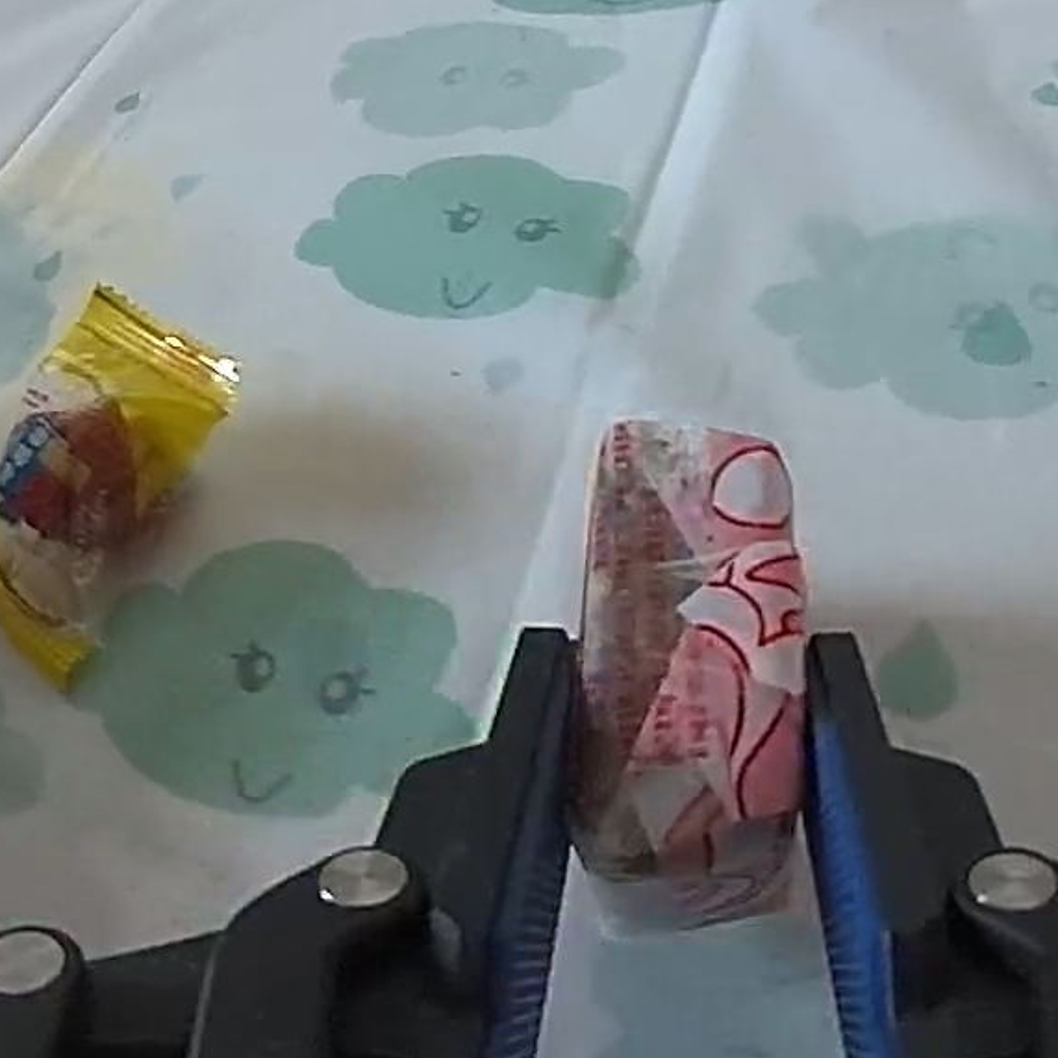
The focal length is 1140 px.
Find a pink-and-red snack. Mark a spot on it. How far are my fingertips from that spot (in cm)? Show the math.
Where the fingertips would meet: pixel (689, 673), depth: about 12.9 cm
Pink-and-red snack: pixel (686, 805), depth: about 9.9 cm
Ahead = object depth - fingertip depth = 9.9 - 12.9 = -3.0 cm
Right of the fingertips: about 0.0 cm
Down from the fingertips: about 0.4 cm
Distance = sqrt(ahead^2 + right^2 + down^2) = sqrt((-3.0)^2 + 0.0^2 + 0.4^2) = 3.0 cm
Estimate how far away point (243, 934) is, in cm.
6.9
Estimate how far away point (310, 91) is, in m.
0.250
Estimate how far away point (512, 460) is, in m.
0.177
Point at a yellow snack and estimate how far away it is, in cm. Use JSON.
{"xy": [121, 403], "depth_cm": 16.3}
